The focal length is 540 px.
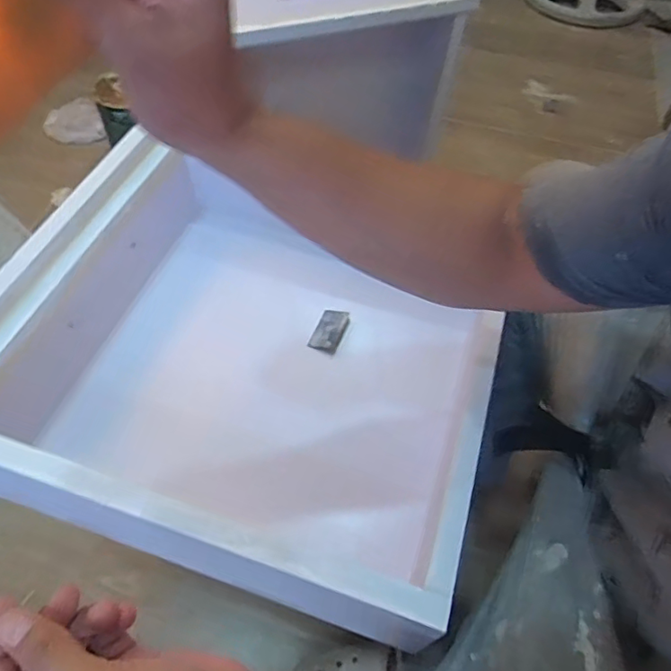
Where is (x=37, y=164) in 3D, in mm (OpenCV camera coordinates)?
(-766, -438, 1374)

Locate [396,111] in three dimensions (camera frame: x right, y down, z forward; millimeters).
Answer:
(135, -495, 1193)

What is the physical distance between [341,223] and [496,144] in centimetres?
125.4

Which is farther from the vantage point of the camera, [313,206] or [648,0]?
[648,0]

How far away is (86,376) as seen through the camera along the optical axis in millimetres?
600

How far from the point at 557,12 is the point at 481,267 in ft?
6.647

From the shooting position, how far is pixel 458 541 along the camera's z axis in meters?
0.411

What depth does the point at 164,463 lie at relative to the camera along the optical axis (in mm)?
565

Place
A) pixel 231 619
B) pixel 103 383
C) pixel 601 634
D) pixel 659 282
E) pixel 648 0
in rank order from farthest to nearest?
1. pixel 648 0
2. pixel 231 619
3. pixel 103 383
4. pixel 601 634
5. pixel 659 282

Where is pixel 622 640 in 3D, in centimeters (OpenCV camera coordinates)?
(20.7, 22.0, 39.4)

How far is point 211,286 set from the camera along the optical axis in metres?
0.686

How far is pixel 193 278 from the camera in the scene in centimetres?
68.6

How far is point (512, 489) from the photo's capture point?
0.885 metres

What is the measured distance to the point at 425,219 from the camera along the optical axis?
14.32 inches

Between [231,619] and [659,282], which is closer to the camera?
[659,282]

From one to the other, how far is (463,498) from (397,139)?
102.6 centimetres

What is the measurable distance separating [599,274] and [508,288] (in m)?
0.062

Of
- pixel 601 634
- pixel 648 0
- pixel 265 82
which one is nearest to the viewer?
pixel 601 634

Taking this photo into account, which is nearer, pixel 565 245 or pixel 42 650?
pixel 42 650

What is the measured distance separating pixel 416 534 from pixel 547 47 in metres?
1.836

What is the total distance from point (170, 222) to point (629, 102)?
152.4 centimetres

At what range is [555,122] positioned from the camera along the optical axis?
1.536m

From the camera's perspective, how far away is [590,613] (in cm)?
41.1
